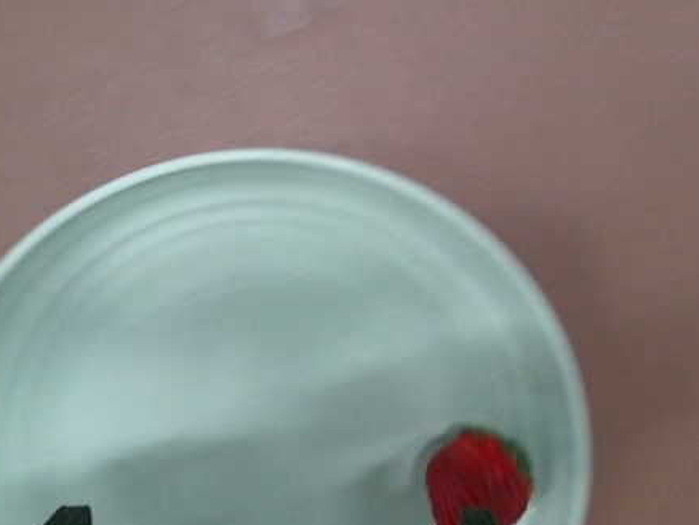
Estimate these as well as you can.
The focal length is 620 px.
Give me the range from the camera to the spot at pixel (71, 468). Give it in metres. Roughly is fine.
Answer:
Approximately 0.19 metres.
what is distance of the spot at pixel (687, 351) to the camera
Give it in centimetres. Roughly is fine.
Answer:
Approximately 22 centimetres.
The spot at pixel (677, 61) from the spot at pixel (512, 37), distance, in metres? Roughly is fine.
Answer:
Approximately 0.06 metres.
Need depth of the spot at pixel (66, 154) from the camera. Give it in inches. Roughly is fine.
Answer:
Approximately 7 inches.
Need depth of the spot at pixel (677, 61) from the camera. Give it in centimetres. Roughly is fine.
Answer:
Approximately 21 centimetres.
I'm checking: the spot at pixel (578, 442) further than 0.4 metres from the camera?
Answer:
No.
